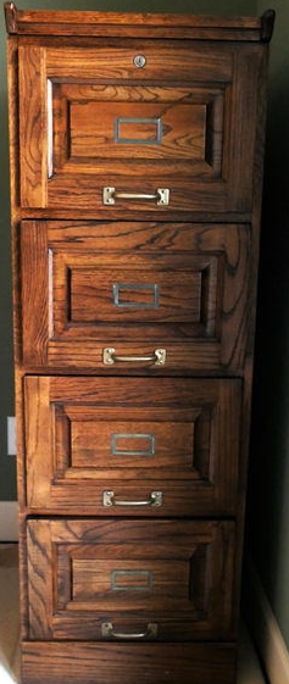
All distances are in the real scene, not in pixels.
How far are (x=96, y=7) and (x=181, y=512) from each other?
121 cm

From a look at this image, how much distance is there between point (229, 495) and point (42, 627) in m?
0.48

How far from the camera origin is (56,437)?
123 cm

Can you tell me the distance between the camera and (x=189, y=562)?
130 centimetres

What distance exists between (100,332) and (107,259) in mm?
135

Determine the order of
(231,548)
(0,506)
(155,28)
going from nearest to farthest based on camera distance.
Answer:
(155,28) → (231,548) → (0,506)

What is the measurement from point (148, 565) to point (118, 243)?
2.12 feet

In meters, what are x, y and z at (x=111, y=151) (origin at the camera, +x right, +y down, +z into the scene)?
(-0.06, -0.33, 1.12)

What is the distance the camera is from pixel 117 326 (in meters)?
1.19

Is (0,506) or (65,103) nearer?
(65,103)

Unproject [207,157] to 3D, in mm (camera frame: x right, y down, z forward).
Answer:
(112, -325, 1135)

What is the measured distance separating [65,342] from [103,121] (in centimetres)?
40

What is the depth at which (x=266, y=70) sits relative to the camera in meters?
1.10

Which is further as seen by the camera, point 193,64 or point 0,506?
point 0,506

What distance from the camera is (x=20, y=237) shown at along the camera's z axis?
1.15 meters

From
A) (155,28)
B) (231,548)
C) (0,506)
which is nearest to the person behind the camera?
(155,28)

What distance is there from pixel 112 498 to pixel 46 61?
0.80 m

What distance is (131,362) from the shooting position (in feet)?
3.93

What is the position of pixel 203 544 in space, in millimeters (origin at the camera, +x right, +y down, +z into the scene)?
(118, 409, 1286)

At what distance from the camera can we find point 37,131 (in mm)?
1110

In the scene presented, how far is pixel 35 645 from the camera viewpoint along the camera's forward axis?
4.33ft

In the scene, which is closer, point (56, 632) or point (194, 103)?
point (194, 103)

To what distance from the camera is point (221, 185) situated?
114 centimetres
